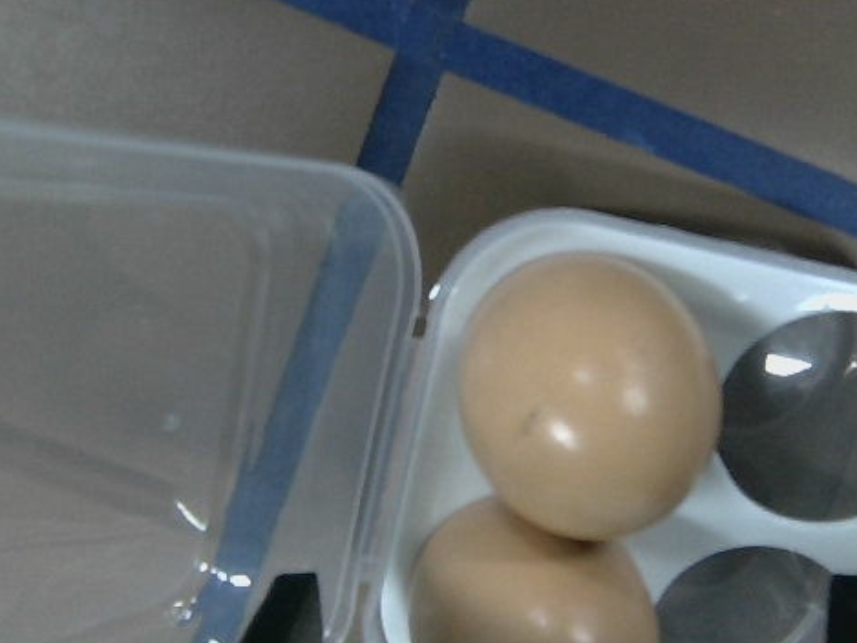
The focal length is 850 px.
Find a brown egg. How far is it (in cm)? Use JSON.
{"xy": [587, 369], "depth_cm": 12.1}
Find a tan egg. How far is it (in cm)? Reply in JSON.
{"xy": [536, 632], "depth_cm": 13.0}
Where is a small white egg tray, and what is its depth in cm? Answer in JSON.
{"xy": [742, 291], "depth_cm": 14.4}
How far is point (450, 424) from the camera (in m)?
0.15
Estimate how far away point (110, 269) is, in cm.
17.4
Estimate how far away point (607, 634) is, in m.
0.13
